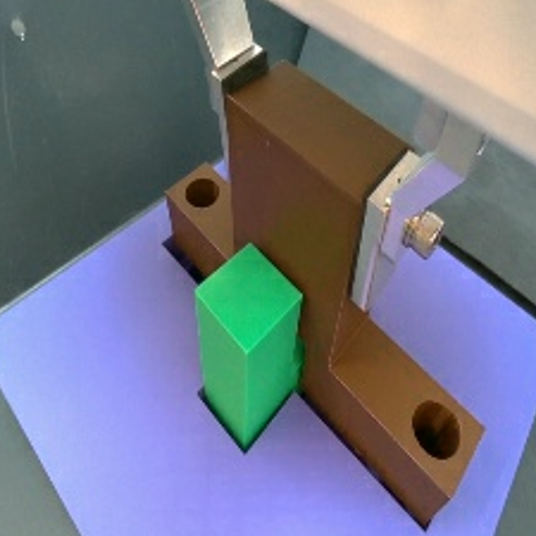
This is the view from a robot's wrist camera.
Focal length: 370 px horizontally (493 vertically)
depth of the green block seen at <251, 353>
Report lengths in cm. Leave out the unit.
13.2
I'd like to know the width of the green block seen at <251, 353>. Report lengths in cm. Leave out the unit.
4.3
